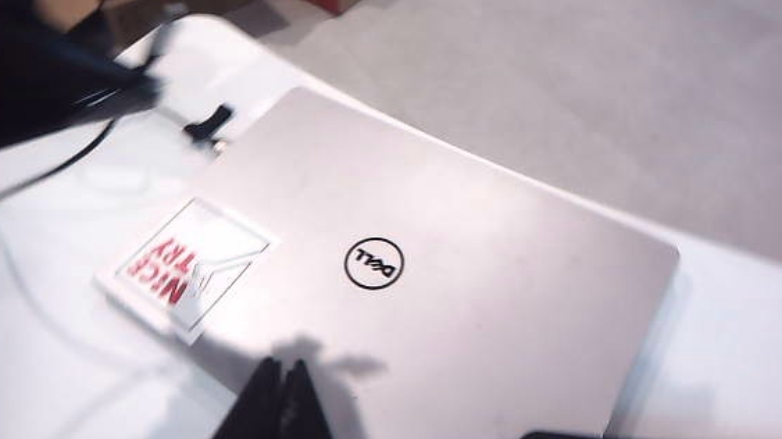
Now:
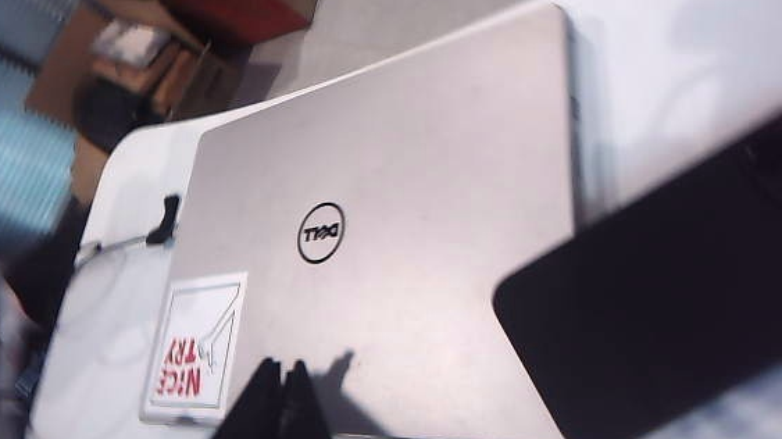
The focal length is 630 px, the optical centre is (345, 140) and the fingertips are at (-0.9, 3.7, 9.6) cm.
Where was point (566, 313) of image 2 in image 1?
out of view
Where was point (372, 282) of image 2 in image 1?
[404, 341]
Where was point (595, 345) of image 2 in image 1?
out of view
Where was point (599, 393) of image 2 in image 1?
out of view
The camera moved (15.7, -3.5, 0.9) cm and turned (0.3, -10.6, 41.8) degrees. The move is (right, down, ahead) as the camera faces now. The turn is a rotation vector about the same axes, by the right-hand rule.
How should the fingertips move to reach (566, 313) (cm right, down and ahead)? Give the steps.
In image 1: out of view, so can't triangulate
Estimated depth ~ 26.8 cm
Right of the camera = (x - centre x) * depth / focal length = (566 - 345) * 26.8 / 630 = 9.4 cm
Down from the camera = (y - centre y) * depth / focal length = (313 - 140) * 26.8 / 630 = 7.4 cm
From the fingertips = (right, down, depth) - fingertips = (9.4, 7.4, 26.8) - (-0.9, 3.7, 9.6) = (10.3, 3.7, 17.2) cm
Would closing now pinch that exact spot? no
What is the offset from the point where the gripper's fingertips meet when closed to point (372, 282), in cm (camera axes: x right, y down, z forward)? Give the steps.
In image 1: (404, 341)
Lens distortion: small
Corrected for the turn = (404, 341) rotated by (-0.3, 10.6, -41.8) degrees = (644, 217)
Parallax in x = 644 - 372 = 272 px
Pixels from centre = 644 - 345 = 299 px
Depth = (focal length * move right - pixels from centre * move ahead) / parallax = (630 * 15.7 - 299 * 0.9) / 272 = (9891 - 269.1) / 272 = 9621.9 / 272 = 35.4 cm
Right of the camera = (x - centre x) * depth / focal length = (372 - 345) * 35.4 / 630 = 1.5 cm
Down from the camera = (y - centre y) * depth / focal length = (282 - 140) * 35.4 / 630 = 8.0 cm
From the fingertips = (right, down, depth) - fingertips = (1.5, 8.0, 35.4) - (-0.9, 3.7, 9.6) = (2.4, 4.3, 25.8) cm
Would closing now pinch that exact spot? no
